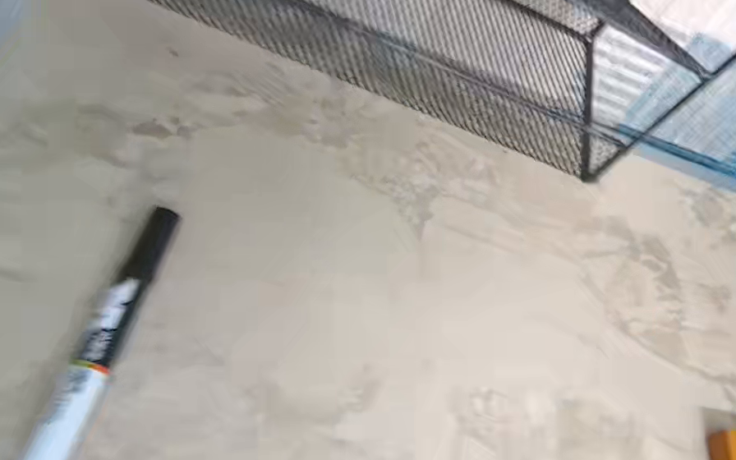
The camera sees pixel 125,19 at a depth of thirty-nine centimetres.
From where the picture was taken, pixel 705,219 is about forty-five centimetres away.
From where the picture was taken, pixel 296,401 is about thirty-one centimetres away.
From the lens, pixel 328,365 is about thirty-two centimetres away.
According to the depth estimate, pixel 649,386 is thirty-six centimetres from the camera.
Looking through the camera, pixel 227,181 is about thirty-six centimetres away.
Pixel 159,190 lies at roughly thirty-four centimetres from the camera.
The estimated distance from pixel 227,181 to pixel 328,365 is twelve centimetres.
